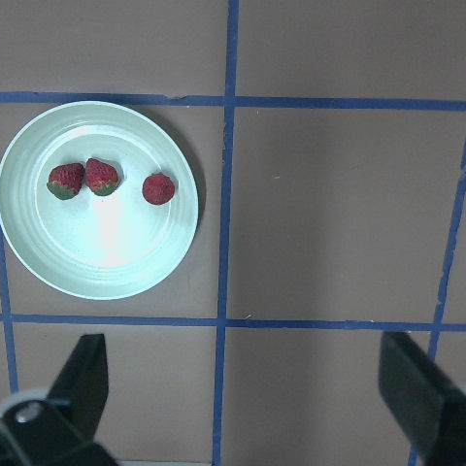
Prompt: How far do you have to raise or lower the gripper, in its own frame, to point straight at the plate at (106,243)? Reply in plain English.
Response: The TCP, moving up or down in the tool frame to center on the plate at (106,243), needs to go 0.039 m down.

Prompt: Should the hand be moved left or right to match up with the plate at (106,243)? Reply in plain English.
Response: With the gripper as reference, the plate at (106,243) sits to the left.

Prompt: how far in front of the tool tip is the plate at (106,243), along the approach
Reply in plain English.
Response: Moving straight along its axis, the tool tip reaches the level of the plate at (106,243) after 0.314 m.

